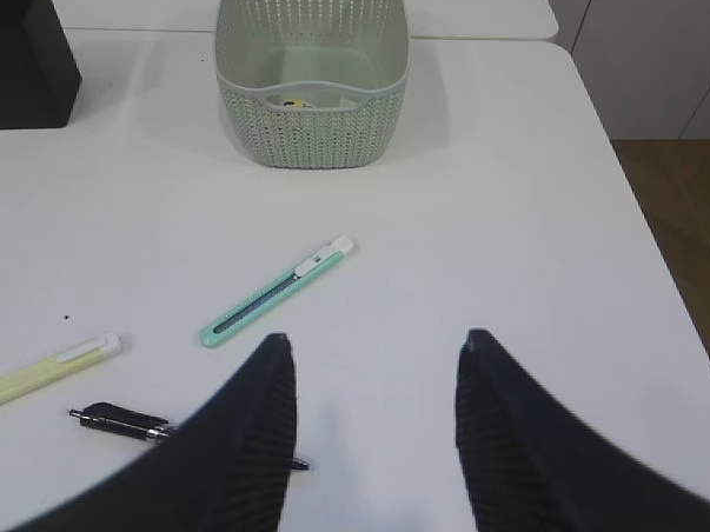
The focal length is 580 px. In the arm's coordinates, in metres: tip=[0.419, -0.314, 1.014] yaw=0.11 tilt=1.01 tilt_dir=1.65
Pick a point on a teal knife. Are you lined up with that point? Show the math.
Teal knife: at (278, 293)
Spot straight below the gripper: (344, 516)
Gap right in the picture: about -0.049 m
Gap up in the picture: about 0.140 m
Picture right, in the arm's axes = (cos(yaw), sin(yaw)) = (cos(0.11), sin(0.11)) = (0.994, 0.110)
Picture up, in the arm's axes = (-sin(yaw), cos(yaw)) = (-0.110, 0.994)
Move = gap right * picture right + gap up * picture up = -0.049 * (0.994, 0.110) + 0.140 * (-0.110, 0.994) = (-0.064, 0.134) m
Goal = tip + move = (0.419, -0.314) + (-0.064, 0.134) = (0.355, -0.180) m
Distance to move = sqrt((-0.064)^2 + 0.134^2) = 0.148 m
Lined up (within 0.02 m)? 0.148 >= 0.02, so no
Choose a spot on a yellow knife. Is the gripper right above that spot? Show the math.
Yellow knife: at (59, 366)
Spot straight below the gripper: (344, 516)
Gap right in the picture: about -0.177 m
Gap up in the picture: about 0.084 m
Picture right, in the arm's axes = (cos(yaw), sin(yaw)) = (cos(0.11), sin(0.11)) = (0.994, 0.110)
Picture up, in the arm's axes = (-sin(yaw), cos(yaw)) = (-0.110, 0.994)
Move = gap right * picture right + gap up * picture up = -0.177 * (0.994, 0.110) + 0.084 * (-0.110, 0.994) = (-0.185, 0.064) m
Goal = tip + move = (0.419, -0.314) + (-0.185, 0.064) = (0.234, -0.250) m
Distance to move = sqrt((-0.185)^2 + 0.064^2) = 0.196 m
Lined up (within 0.02 m)? 0.196 >= 0.02, so no
